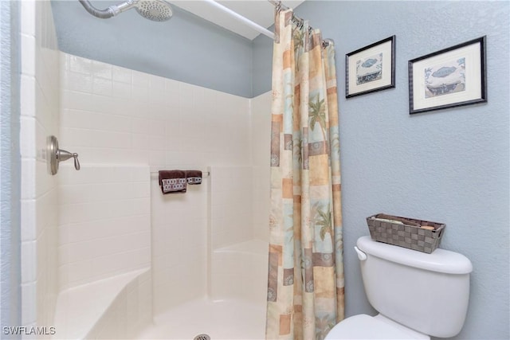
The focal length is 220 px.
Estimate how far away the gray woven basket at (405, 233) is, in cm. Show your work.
Edge pixels: (366, 222), (443, 234)
Physical size ≈ 34.0 cm
Size in the image = √((443 - 366)² + (234 - 222)²) = 78 px
Depth = focal length · physical size / size in the image = 220 · 34.0 / 78 = 95.9 cm
